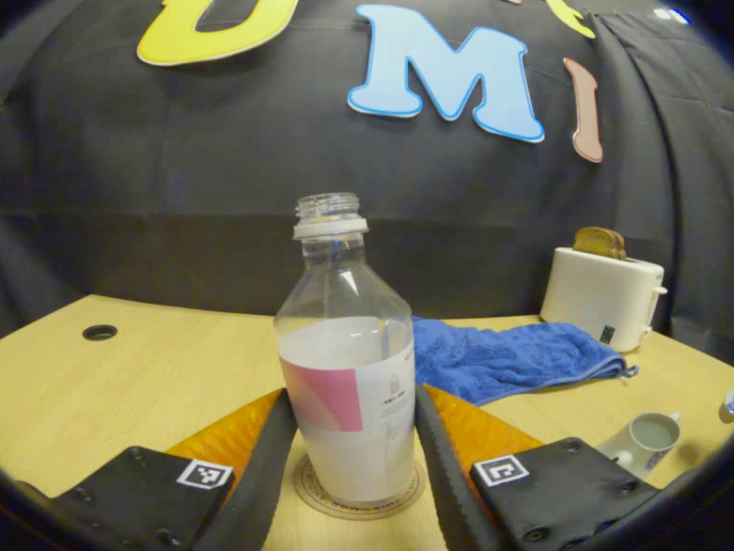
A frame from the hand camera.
Which has the lower depth value, the spot at (x=550, y=382) or the spot at (x=168, y=289)?
=> the spot at (x=550, y=382)
need distance the spot at (x=392, y=219) to the spot at (x=347, y=374)
No need to be exact.
=> 0.42 m
What's nearer the camera in this picture, the spot at (x=347, y=374) or the spot at (x=527, y=166)?
=> the spot at (x=347, y=374)
What's the depth of the spot at (x=583, y=309) in this frame? No need to be exact.
=> 0.53 m
